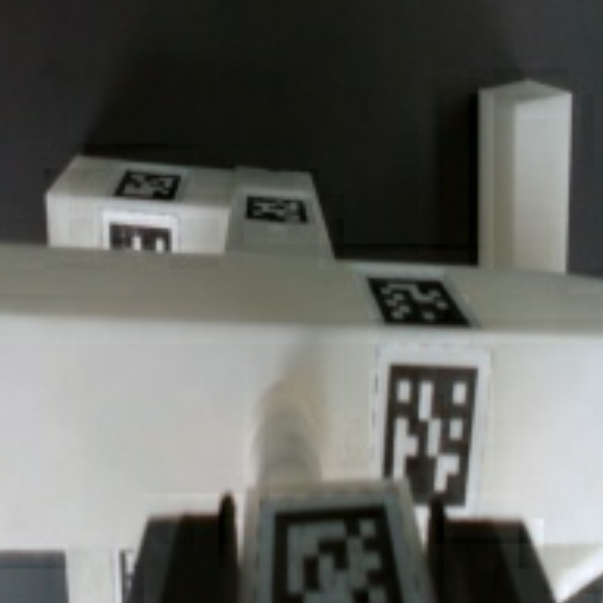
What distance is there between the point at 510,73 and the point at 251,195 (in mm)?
110

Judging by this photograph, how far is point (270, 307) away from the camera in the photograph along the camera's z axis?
10.6 cm

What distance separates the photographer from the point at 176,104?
0.189m

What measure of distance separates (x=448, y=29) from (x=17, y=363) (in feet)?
0.533

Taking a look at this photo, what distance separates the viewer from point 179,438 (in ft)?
0.340

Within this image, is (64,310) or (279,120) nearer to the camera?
(64,310)

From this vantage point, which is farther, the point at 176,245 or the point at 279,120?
the point at 279,120

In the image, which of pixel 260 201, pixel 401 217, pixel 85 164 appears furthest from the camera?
pixel 401 217

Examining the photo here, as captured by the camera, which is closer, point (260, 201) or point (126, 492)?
point (126, 492)

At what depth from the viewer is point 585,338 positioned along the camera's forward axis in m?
0.106

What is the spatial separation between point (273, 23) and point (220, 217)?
0.165ft

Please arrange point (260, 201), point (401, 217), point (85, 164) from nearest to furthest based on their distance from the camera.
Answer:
point (260, 201) → point (85, 164) → point (401, 217)

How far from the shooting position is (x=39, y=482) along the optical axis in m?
0.104

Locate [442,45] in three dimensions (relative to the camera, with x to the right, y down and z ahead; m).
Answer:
(0.055, -0.057, 0.194)

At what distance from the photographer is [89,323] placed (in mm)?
99

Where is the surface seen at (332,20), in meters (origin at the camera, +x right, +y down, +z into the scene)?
(0.012, -0.061, 0.189)

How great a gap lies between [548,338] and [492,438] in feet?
0.054

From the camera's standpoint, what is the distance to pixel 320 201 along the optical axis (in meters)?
0.202

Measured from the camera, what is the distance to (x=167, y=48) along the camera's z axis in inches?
7.30

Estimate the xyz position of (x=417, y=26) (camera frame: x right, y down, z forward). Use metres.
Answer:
(0.045, -0.060, 0.192)

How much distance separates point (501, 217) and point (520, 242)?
10mm

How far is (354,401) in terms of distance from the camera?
0.103 meters

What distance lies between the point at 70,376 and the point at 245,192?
0.082 meters
